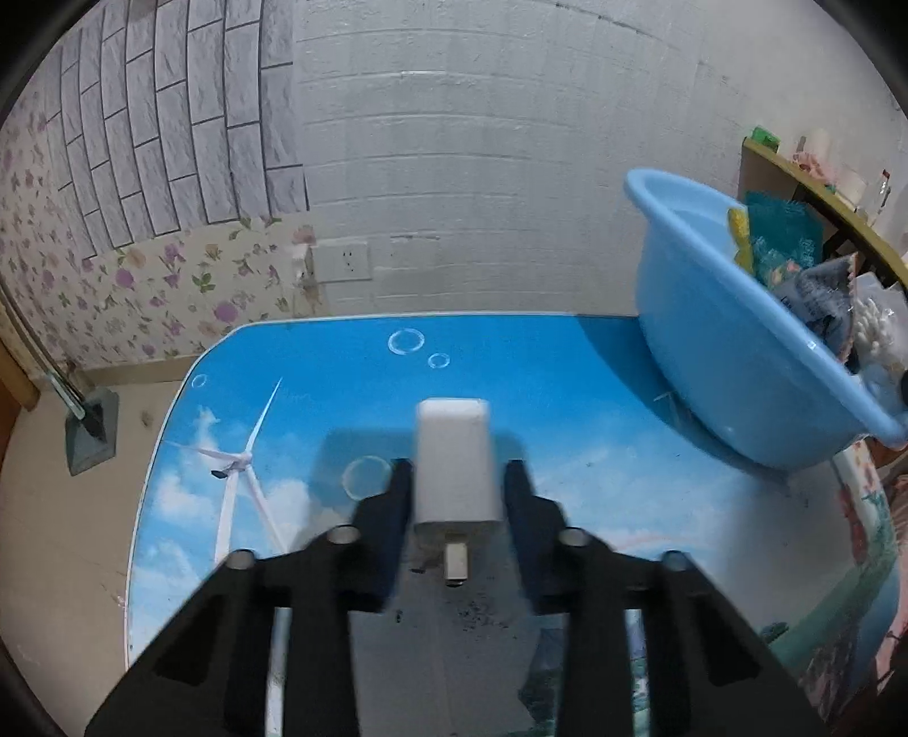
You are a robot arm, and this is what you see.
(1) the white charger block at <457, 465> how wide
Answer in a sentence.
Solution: That'd be about 0.026 meters.
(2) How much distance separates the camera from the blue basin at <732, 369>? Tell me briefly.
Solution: Close to 0.114 meters.
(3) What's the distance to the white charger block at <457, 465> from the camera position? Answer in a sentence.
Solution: I'd say 0.103 meters.
